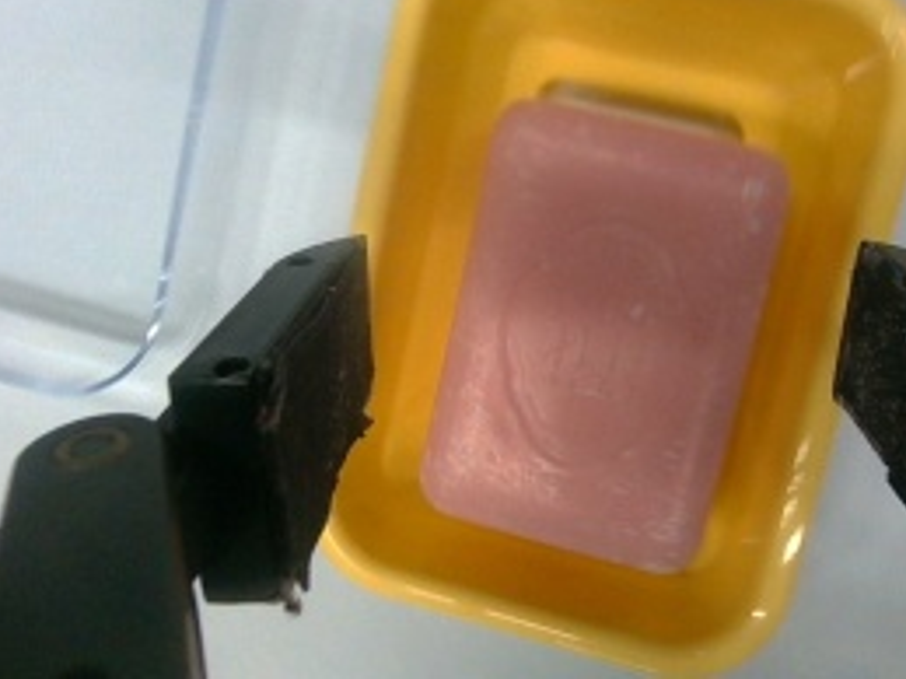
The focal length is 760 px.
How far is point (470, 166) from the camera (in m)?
0.156
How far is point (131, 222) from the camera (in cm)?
18.3
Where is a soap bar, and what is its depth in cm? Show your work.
Pixel: (631, 204)
Edge pixels: (554, 545), (651, 125)
Size in pixels = sqrt((651 - 554)**2 + (545 - 125)**2) = 431 px
Physical size ~ 7.5 cm
Depth = focal length * physical size / size in pixels = 760 * 7.5 / 431 = 13.2 cm
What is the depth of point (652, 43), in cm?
15.0
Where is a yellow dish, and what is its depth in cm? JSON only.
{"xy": [736, 33], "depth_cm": 14.1}
